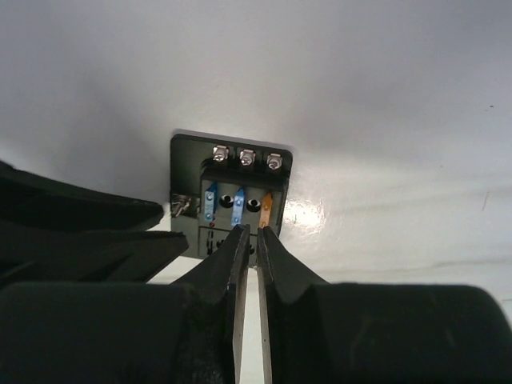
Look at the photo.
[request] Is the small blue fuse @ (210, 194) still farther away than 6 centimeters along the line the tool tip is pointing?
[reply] No
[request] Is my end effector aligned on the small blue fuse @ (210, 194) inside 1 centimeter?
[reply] No
